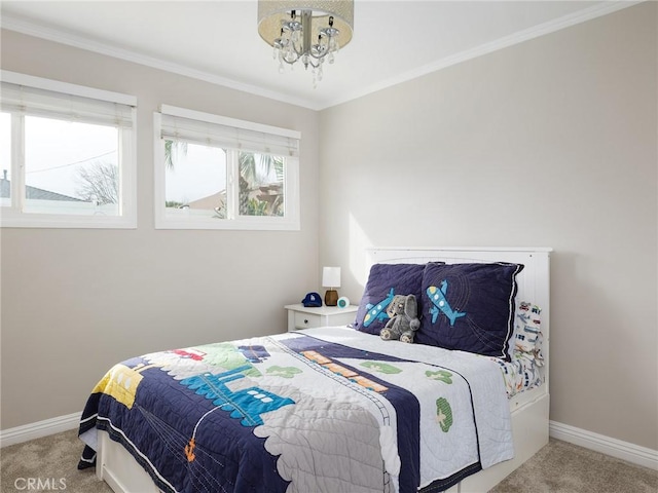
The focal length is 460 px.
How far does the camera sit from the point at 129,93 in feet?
10.6

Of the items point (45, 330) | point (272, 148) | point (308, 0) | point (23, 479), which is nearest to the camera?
point (308, 0)

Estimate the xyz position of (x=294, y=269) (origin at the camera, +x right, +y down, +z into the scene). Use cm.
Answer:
(-32, 22, 425)

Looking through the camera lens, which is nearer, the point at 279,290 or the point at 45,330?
the point at 45,330

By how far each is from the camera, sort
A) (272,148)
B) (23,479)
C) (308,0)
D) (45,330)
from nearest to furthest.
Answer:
(308,0)
(23,479)
(45,330)
(272,148)

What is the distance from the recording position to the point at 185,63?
3.41 metres

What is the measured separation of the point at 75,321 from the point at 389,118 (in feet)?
9.12

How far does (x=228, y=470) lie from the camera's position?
1.42 meters

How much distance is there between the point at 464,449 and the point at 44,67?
128 inches

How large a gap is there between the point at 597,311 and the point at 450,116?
1.65 m

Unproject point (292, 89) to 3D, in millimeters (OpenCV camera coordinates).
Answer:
(-320, -1376, 4008)

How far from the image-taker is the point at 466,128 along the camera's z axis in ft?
10.7

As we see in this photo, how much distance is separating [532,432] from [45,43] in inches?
147

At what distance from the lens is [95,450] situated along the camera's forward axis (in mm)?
2344

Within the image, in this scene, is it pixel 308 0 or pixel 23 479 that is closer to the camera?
pixel 308 0

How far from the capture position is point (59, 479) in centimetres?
232

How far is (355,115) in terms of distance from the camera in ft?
13.4

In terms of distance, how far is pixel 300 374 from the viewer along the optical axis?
2.06 metres

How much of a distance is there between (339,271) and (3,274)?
2.40 meters

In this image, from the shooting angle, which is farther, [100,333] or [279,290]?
[279,290]

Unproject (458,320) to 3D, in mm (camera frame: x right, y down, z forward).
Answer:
(728, 420, 2576)

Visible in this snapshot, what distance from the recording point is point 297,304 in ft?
13.7

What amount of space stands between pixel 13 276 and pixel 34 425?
0.93m
